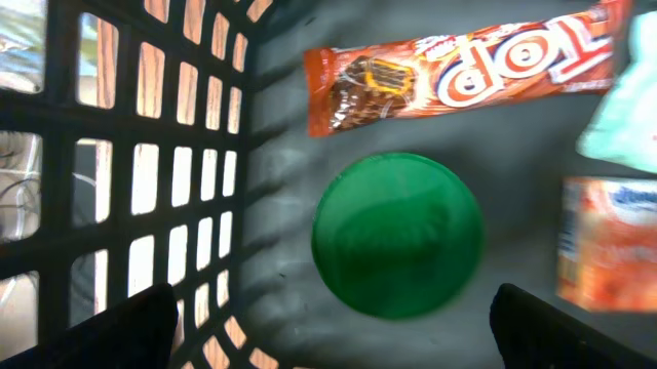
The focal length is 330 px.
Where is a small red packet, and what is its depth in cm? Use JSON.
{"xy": [432, 76], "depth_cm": 19.2}
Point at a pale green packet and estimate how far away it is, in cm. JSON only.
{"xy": [619, 137], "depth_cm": 18.6}
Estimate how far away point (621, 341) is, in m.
0.202
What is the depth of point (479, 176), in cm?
20.8
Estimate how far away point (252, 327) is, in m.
0.219
